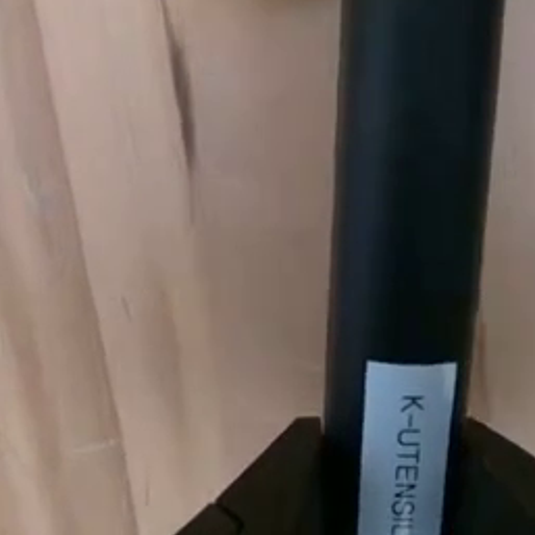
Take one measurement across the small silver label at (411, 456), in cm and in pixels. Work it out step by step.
Actual span ≈ 1.2 cm
Edges: (361, 454), (446, 459)
Span in the image = sqrt((446 - 361)^2 + (459 - 454)^2) = 85 px
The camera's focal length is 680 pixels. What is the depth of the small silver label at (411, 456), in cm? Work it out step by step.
Depth = focal length * actual span / span in the image = 680 * 1.2 / 85 = 9.6 cm
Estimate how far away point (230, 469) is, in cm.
13.0
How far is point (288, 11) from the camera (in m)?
0.11
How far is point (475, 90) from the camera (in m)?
0.08
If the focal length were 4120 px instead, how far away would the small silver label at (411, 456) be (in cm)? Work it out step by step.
Depth = focal length * actual span / span in the image = 4120 * 1.2 / 85 = 58.2 cm
